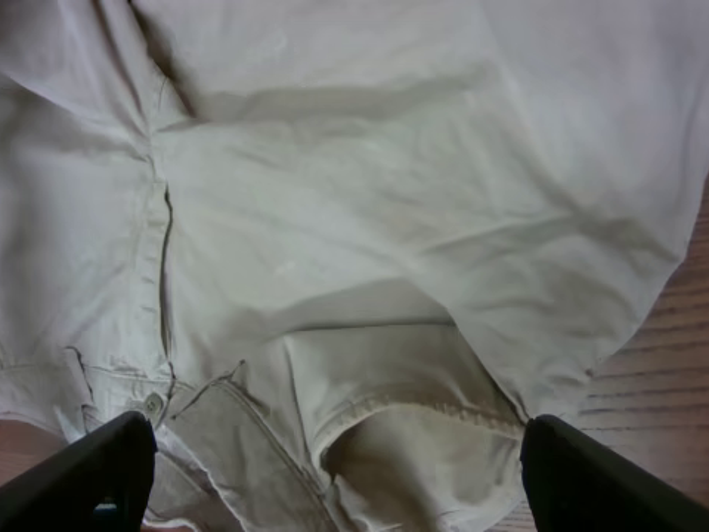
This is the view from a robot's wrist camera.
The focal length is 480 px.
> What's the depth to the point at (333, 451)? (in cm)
Approximately 25.3 cm.
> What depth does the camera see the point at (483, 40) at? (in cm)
About 22.8 cm from the camera.
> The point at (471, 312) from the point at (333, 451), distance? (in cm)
That's roughly 10.4 cm.
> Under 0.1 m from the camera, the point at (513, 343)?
No.
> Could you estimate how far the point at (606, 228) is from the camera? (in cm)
It's roughly 22.5 cm from the lens.
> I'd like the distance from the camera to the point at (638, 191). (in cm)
That's 21.7 cm.
